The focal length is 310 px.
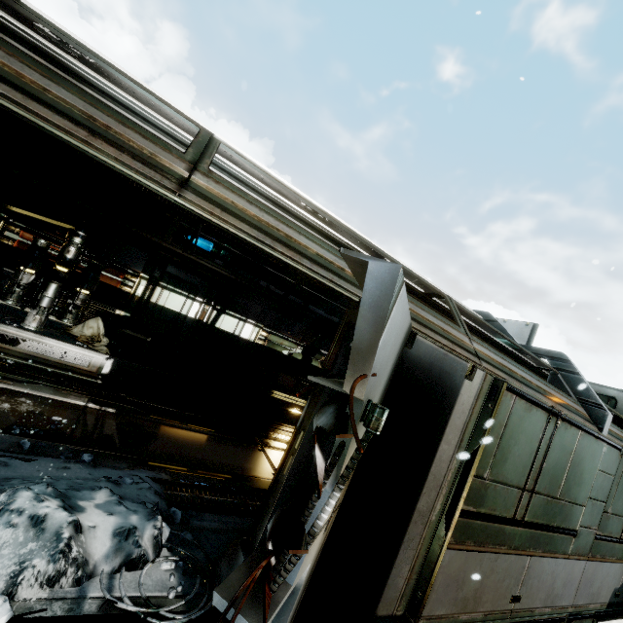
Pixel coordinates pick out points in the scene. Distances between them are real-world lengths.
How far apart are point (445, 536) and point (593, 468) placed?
3018 mm

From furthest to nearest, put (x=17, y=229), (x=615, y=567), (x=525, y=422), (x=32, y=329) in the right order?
(x=17, y=229) > (x=32, y=329) > (x=615, y=567) > (x=525, y=422)

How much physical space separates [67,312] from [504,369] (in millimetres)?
8724

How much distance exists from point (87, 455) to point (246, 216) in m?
3.98

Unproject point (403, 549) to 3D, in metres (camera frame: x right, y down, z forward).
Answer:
(0.93, 2.40, 3.15)

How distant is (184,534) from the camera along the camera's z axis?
3014mm

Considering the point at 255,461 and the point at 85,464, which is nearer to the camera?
the point at 85,464

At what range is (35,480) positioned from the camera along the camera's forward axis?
10.8ft

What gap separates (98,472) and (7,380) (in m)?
2.84

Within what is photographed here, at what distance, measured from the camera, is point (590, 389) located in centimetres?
562

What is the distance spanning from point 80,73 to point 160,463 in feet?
16.1

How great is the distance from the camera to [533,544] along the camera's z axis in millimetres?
4027

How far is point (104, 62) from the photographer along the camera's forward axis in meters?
2.43

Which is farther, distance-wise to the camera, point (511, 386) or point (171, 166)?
point (511, 386)

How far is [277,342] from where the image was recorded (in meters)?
11.2

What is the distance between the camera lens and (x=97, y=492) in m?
3.13

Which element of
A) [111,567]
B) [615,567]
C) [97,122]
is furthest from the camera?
[615,567]

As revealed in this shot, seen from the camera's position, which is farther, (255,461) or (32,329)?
(32,329)

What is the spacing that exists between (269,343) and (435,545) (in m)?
8.35

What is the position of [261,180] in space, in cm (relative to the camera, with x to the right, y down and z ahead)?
(-74, -192, 457)

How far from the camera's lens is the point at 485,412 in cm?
344

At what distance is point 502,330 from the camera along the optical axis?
24.2ft

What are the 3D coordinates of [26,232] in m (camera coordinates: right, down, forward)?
(-7.21, -2.01, 7.89)
